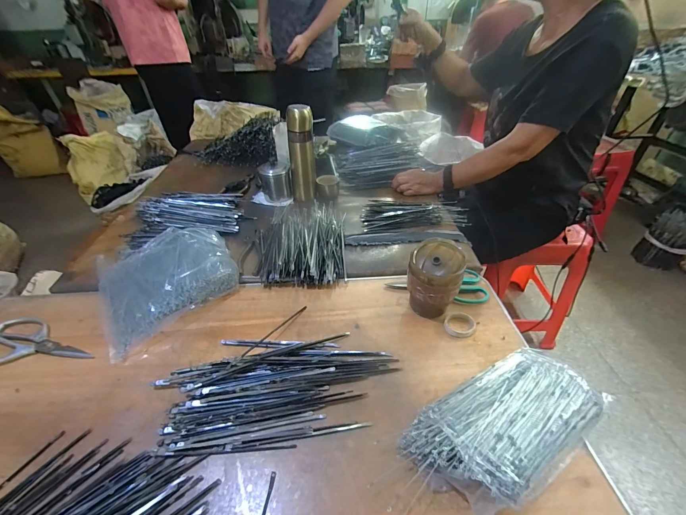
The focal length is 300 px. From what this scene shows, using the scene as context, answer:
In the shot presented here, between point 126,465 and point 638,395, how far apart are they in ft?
4.715

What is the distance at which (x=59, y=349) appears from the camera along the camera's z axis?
48.1 cm

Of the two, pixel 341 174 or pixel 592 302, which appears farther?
pixel 592 302

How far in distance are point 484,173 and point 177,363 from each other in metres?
0.803

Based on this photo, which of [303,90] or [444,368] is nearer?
[444,368]

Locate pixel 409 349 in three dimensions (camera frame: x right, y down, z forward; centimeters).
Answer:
(10.5, 14.4, 46.8)

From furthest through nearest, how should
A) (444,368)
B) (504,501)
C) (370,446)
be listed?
(444,368)
(370,446)
(504,501)

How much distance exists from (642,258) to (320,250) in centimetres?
188.4

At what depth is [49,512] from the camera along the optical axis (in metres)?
0.321

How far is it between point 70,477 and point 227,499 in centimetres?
19.1

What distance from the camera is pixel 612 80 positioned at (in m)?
0.621

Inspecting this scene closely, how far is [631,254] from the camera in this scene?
1627 mm

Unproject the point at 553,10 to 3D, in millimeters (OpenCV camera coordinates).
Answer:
(469, -551, 663)

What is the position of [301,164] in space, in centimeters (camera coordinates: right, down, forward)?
(-11.1, -24.7, 78.9)

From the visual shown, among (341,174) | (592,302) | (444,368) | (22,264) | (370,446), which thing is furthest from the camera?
(22,264)

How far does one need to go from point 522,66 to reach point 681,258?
153.0 centimetres

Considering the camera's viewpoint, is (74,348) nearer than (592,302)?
Yes

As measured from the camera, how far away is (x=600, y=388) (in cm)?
103.8

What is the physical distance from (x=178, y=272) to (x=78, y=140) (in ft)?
5.149

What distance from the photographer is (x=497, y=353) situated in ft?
1.502

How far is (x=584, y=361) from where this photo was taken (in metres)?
1.130

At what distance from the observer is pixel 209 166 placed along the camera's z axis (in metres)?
1.021

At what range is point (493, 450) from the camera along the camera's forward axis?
0.317 meters
